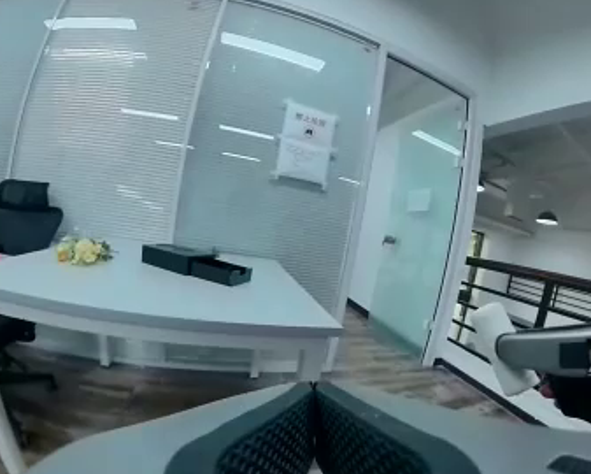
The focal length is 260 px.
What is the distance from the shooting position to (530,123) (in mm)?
1786

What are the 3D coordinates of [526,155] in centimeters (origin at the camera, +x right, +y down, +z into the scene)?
(283.6, -106.8, 256.5)

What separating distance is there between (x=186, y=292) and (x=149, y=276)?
0.631 feet

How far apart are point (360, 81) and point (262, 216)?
1177mm

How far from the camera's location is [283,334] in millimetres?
588

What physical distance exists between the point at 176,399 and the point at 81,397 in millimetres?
506

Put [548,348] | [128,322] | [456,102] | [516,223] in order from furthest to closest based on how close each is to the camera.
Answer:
[516,223], [456,102], [128,322], [548,348]

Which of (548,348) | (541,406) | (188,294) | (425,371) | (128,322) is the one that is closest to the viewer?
(548,348)

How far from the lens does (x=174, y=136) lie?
1432mm

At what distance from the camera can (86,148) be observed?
4.283ft

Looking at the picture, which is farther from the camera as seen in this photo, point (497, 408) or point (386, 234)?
point (386, 234)

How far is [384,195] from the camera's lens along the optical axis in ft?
9.558

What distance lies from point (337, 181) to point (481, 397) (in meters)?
1.947

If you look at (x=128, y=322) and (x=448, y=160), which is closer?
(x=128, y=322)

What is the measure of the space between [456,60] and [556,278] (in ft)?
6.531

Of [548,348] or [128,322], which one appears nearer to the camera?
[548,348]

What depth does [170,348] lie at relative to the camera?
1502mm

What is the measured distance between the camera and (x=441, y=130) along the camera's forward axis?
2.252m

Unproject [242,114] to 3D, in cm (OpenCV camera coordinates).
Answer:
(-32.1, -73.8, 153.2)

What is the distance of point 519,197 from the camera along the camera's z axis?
275.0 cm

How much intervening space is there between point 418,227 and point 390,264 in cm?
50.7

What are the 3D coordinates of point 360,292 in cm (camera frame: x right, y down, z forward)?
(77.4, 65.9, 305.3)

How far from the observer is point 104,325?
49.7 cm
